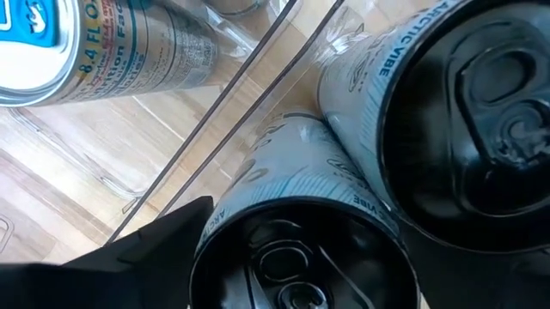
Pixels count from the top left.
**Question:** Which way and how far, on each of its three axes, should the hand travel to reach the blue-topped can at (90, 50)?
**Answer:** 6.6 centimetres to the left, 5.6 centimetres up, 0.8 centimetres back.

